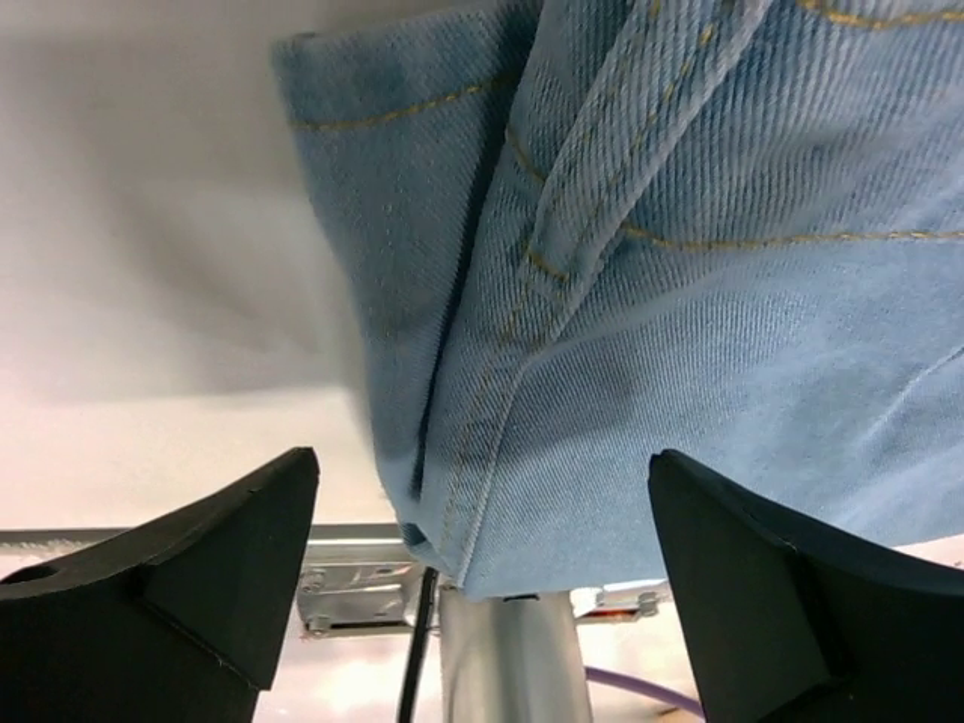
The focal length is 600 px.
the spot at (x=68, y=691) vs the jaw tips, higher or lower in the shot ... lower
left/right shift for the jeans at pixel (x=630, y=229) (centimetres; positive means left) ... -2
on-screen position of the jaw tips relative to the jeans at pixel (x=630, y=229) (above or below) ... below
